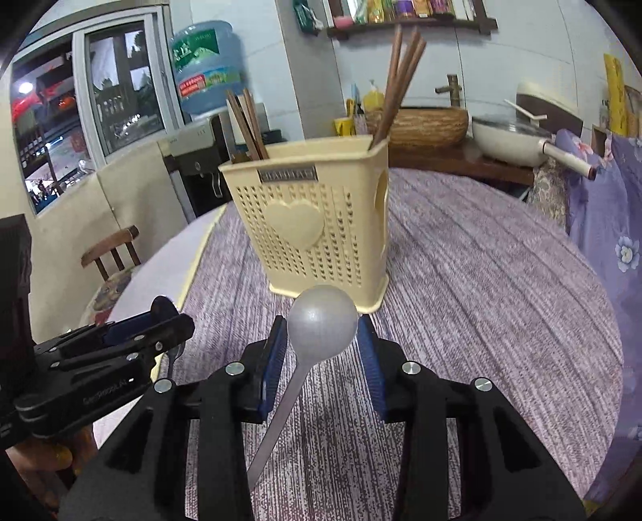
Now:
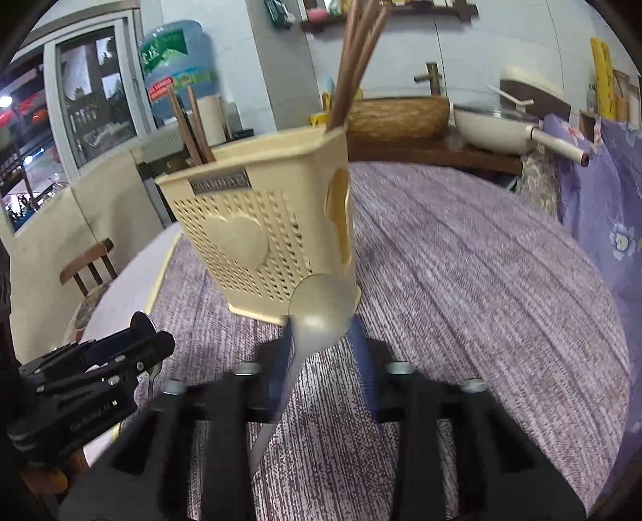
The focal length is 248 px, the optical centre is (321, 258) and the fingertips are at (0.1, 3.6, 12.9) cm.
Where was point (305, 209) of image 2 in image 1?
[360, 201]
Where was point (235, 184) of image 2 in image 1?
[303, 176]
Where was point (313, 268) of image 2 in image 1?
[358, 251]
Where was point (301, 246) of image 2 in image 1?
[352, 231]
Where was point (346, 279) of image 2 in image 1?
[380, 265]
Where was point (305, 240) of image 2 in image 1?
[356, 227]
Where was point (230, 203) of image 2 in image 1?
[295, 192]
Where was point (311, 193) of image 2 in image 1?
[366, 189]
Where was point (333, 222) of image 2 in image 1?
[378, 215]
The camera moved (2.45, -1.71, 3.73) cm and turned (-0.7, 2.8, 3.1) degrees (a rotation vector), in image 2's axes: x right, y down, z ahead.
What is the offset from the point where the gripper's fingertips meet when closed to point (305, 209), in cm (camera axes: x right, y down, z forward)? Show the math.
Match in image 1: (360, 201)
Lens distortion: small
With the camera's turn undone = (360, 201) rotated by (0.7, -2.8, -3.1) degrees = (345, 196)
Shift in x = 345 - 305 = 40 px
Pixels from centre = 345 - 321 = 24 px
Depth = (focal length * move right - pixels from centre * move ahead) / shift = (248 * 2.45 - 24 * 3.73) / 40 = (607.6 - 89.52) / 40 = 518.08 / 40 = 13.0 cm
Right of the camera = (x - centre x) * depth / focal length = (305 - 321) * 13.0 / 248 = -0.8 cm
Down from the camera = (y - centre y) * depth / focal length = (209 - 258) * 13.0 / 248 = -2.6 cm
Offset = (right, down, depth) - fingertips = (-0.8, -2.6, 13.0) - (0.1, 3.6, 12.9) = (-0.9, -6.2, 0.1) cm
Between the fingers? no
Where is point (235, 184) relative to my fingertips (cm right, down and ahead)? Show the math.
Match in image 1: (303, 176)
Lens distortion: too large to triangulate
Estimated depth ~ 13.1 cm
Right of the camera ~ -4.9 cm
Down from the camera ~ -4.3 cm
Offset = (right, down, depth) - fingertips = (-4.9, -4.3, 13.1) - (0.1, 3.6, 12.9) = (-5.0, -7.9, 0.2) cm
Between the fingers? no
